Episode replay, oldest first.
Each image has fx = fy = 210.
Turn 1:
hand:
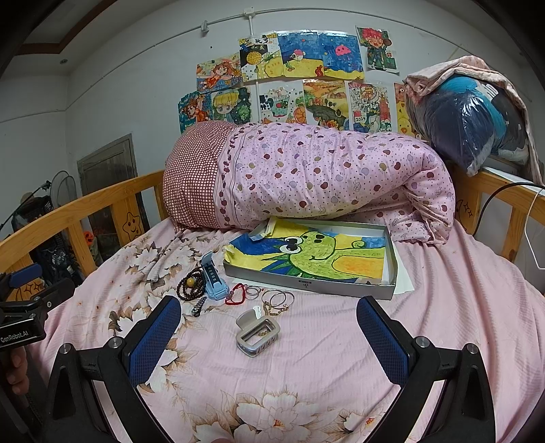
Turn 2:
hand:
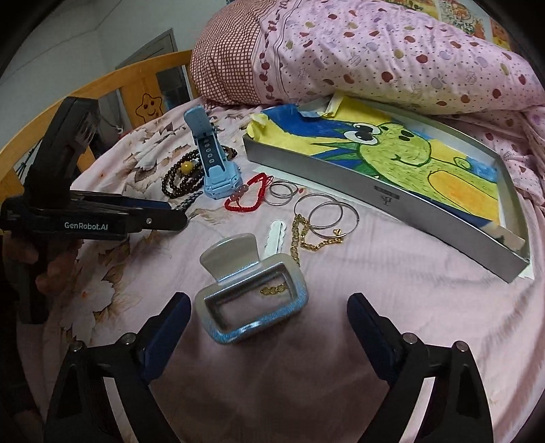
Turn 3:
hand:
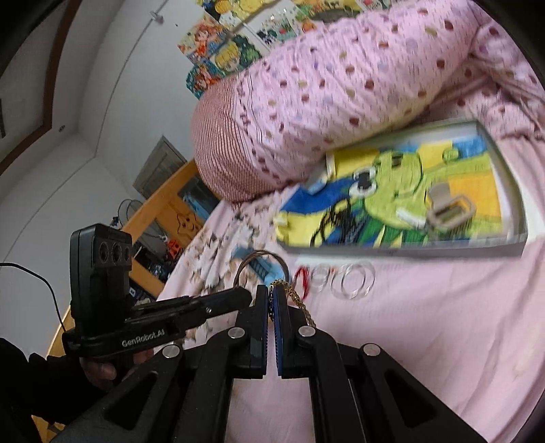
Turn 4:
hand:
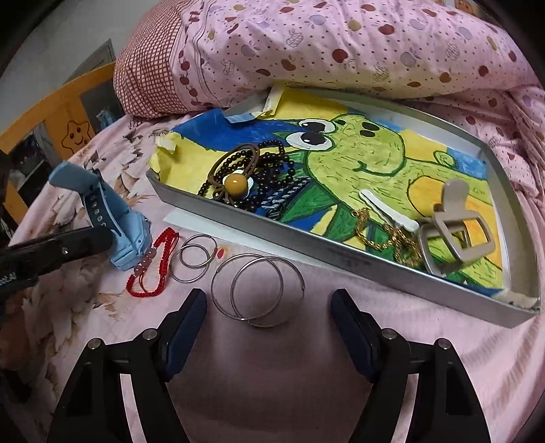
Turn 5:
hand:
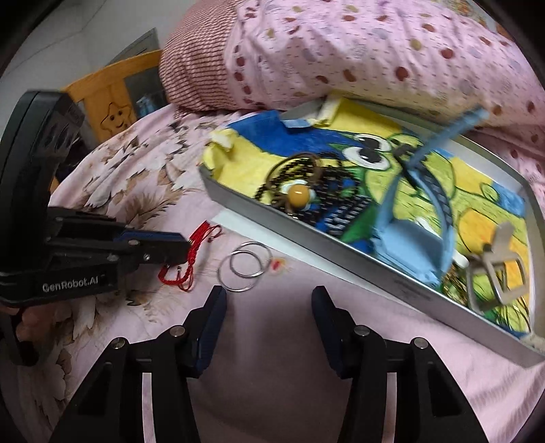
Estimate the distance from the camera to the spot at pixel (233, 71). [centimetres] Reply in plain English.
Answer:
It's 24 cm away.
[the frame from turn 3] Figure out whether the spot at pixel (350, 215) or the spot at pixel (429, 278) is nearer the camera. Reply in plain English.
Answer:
It's the spot at pixel (429, 278).
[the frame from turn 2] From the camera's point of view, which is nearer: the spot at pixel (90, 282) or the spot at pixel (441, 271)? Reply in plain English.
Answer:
The spot at pixel (441, 271), I think.
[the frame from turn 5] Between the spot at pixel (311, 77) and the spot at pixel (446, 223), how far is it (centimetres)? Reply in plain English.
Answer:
Roughly 25 cm in a straight line.
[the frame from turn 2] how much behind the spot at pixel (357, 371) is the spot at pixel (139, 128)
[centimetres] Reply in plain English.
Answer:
My estimate is 28 cm.
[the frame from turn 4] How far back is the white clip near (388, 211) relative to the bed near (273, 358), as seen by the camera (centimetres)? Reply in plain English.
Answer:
4 cm, approximately.
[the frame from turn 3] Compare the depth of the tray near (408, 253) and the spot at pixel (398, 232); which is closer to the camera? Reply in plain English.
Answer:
The tray near (408, 253).
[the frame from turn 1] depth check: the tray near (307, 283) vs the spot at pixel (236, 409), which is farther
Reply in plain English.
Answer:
That would be the tray near (307, 283).
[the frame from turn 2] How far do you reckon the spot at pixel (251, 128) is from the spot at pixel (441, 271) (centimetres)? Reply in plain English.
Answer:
26 cm
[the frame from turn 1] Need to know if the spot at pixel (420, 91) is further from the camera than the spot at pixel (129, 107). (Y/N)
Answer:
N
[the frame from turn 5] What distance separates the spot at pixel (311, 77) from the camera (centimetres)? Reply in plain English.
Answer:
I'd say 21 cm.
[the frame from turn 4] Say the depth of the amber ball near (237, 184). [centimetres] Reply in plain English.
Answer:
15 cm from the camera.
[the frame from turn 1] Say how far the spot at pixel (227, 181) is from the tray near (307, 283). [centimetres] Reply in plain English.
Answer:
They're about 37 cm apart.
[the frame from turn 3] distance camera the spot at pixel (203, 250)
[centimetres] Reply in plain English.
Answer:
The camera is 56 cm from the spot at pixel (203, 250).
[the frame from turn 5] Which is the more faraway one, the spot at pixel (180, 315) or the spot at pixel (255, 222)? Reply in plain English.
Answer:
The spot at pixel (255, 222) sits farther back.
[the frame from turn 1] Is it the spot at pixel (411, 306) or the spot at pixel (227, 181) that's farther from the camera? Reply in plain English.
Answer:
The spot at pixel (227, 181) is more distant.
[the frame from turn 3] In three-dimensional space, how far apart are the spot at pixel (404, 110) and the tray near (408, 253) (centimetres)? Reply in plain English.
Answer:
approx 24 cm
